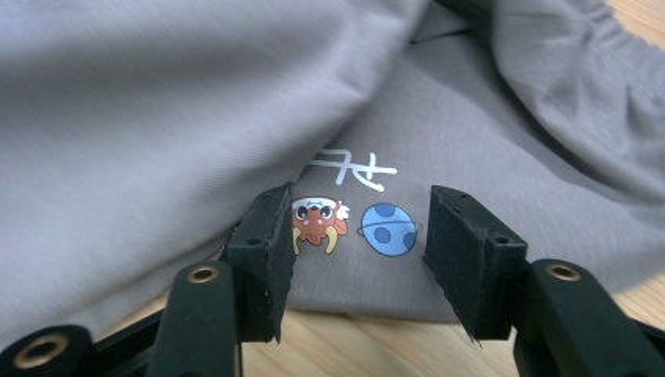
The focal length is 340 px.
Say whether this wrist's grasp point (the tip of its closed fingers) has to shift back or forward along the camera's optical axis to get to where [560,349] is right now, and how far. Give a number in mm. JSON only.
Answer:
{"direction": "back", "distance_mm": 58}

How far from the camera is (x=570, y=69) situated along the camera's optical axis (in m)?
0.16

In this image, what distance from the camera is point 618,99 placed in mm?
158

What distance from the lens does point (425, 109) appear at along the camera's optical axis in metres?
0.17

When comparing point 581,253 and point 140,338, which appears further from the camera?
point 581,253

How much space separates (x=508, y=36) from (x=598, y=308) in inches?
5.74

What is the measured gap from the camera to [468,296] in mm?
79

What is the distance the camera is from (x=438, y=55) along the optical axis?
17.9 centimetres

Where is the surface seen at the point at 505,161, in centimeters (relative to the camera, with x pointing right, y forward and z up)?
(7.9, 15.4, 1.3)

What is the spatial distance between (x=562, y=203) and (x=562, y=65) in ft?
0.22

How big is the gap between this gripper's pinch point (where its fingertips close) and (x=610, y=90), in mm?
142

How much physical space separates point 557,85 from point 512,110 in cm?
2.1

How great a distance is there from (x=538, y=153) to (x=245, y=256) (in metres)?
0.15

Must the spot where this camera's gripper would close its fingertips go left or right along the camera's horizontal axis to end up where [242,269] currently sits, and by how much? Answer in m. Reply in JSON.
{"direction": "left", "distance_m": 0.028}

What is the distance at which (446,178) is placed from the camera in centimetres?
14.9

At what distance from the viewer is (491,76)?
6.83 inches

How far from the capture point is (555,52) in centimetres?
15.9

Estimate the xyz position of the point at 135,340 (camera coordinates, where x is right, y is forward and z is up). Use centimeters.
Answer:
(-3.7, 6.3, -2.8)

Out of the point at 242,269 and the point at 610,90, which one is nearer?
the point at 242,269

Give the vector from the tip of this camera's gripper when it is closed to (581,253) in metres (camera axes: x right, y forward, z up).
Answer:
(0.083, 0.011, -0.015)

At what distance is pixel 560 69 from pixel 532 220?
78mm

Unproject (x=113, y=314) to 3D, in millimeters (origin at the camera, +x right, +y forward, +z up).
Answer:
(-69, 108, -40)

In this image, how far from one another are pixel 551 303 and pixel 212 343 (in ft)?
0.19

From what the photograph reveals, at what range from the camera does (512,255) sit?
0.229ft
